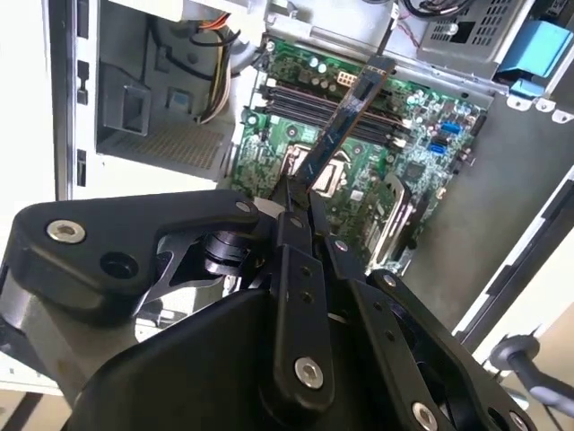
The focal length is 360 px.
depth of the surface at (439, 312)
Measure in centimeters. 38.1 centimeters.
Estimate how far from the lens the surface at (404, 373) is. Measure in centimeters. 7.1 centimeters.
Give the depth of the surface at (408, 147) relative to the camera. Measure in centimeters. 39.1 centimeters.
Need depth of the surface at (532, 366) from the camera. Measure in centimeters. 56.0 centimeters.
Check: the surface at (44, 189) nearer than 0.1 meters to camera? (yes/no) No.
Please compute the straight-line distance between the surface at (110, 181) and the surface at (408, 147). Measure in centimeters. 30.0 centimeters.
